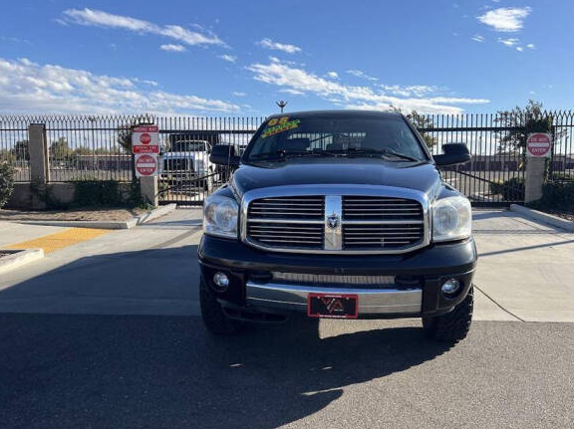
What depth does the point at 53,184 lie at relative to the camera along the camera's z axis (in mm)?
13257

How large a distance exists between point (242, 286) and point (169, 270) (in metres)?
3.51

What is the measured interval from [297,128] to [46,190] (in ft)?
36.0

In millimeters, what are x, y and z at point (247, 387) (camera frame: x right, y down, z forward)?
(-258, 1137, 3123)

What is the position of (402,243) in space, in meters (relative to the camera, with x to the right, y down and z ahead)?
(0.75, 0.19, 3.08)

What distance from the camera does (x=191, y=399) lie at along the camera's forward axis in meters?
2.96

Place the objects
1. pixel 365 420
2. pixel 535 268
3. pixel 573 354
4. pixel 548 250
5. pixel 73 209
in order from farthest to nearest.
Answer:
1. pixel 73 209
2. pixel 548 250
3. pixel 535 268
4. pixel 573 354
5. pixel 365 420

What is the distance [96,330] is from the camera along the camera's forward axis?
415cm

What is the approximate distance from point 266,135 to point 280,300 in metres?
2.15

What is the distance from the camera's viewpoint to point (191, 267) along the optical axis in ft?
21.5

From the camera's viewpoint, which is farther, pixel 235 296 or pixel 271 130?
pixel 271 130

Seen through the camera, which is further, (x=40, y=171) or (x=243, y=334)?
(x=40, y=171)

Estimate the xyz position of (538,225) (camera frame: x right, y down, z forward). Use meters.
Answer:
(5.49, 0.24, 10.28)

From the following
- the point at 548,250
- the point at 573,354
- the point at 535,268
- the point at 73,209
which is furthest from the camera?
the point at 73,209

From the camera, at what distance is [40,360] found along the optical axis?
356cm

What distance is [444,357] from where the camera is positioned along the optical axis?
353 cm

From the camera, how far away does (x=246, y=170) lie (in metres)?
3.79

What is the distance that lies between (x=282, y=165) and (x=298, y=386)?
1.65 metres

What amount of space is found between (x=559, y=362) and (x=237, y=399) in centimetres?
235

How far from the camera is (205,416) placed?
2.77 m

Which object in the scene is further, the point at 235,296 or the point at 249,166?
the point at 249,166

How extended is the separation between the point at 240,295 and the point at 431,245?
1.30 m

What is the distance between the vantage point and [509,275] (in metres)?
6.10
